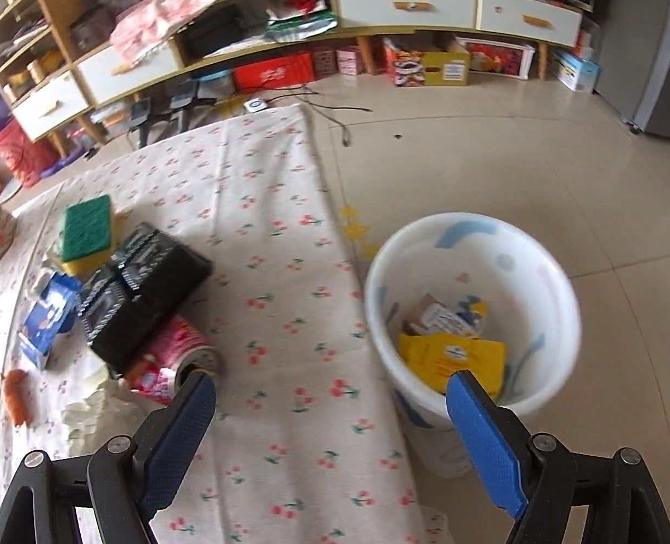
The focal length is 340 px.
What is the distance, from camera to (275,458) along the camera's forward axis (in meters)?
0.187

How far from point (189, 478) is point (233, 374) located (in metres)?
0.082

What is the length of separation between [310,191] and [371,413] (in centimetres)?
20.8

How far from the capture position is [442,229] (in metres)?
0.299

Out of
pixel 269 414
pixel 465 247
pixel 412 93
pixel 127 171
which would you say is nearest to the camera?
pixel 269 414

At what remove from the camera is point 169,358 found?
0.606 ft

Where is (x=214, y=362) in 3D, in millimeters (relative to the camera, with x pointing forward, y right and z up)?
(212, -81, -61)

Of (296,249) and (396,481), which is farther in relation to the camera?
(296,249)

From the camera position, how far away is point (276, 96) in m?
1.037

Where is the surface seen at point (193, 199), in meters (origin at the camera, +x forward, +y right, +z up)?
(0.321, -0.146, 0.076)

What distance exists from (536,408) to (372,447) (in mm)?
121

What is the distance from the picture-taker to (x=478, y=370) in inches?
12.15

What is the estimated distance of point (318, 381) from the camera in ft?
0.712

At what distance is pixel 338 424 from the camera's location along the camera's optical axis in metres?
0.200

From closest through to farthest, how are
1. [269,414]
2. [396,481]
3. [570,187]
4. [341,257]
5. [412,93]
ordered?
[396,481], [269,414], [341,257], [570,187], [412,93]

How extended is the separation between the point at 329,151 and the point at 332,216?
0.597 m

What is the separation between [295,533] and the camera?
15.8 centimetres

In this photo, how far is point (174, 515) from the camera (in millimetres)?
164

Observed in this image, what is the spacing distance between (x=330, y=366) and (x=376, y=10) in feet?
3.577

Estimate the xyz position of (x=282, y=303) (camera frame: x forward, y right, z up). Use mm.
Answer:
(250, -39, -24)

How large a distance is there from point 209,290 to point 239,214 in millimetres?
81

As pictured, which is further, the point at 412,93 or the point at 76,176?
the point at 412,93

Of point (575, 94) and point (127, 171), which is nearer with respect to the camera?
point (127, 171)
